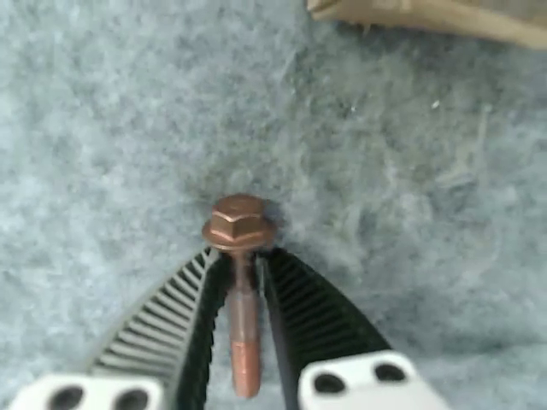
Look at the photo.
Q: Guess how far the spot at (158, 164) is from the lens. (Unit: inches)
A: Looks like 4.4 inches.
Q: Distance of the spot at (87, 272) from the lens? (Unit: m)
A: Roughly 0.123 metres from the viewpoint.
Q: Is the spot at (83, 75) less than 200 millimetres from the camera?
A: Yes
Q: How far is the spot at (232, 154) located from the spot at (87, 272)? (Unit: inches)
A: Estimated: 2.4 inches.
